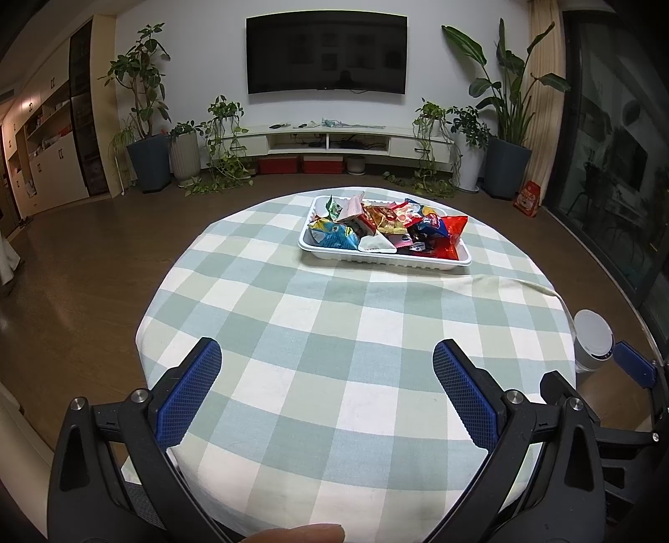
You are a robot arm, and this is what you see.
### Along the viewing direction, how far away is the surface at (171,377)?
About 2.9 in

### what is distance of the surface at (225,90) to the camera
About 69.5 in

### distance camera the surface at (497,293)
About 13.9 in

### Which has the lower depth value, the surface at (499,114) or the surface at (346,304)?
The surface at (346,304)

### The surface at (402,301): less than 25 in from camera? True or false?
True

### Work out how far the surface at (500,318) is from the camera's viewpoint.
About 12.3 in

